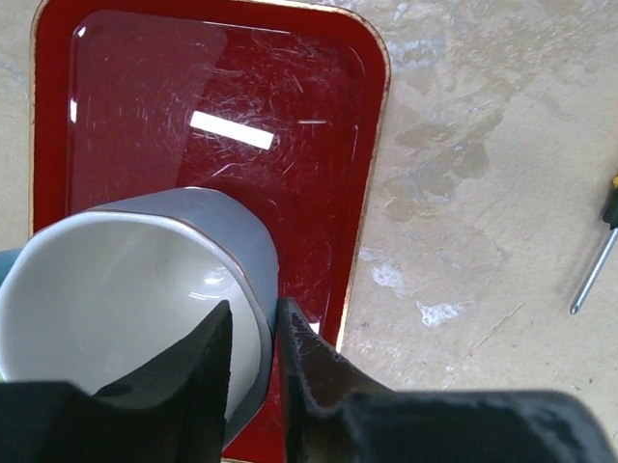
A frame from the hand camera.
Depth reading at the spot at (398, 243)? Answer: 23 cm.
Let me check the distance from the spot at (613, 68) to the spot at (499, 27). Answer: 6 cm.
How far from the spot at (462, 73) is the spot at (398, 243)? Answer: 9 cm.
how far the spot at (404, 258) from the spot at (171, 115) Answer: 14 cm.
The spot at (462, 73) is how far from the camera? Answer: 21 cm.
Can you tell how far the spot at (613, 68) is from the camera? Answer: 21 cm.
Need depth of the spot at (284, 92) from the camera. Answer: 21 cm.
